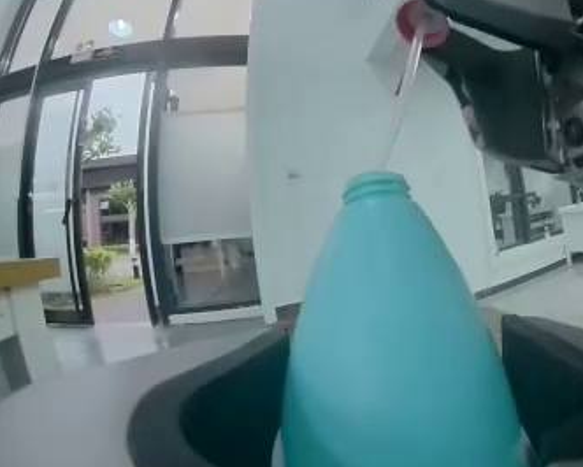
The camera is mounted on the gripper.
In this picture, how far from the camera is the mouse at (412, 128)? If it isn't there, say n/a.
n/a
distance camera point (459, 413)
0.053m
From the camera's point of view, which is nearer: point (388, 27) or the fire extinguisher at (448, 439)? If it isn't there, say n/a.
n/a
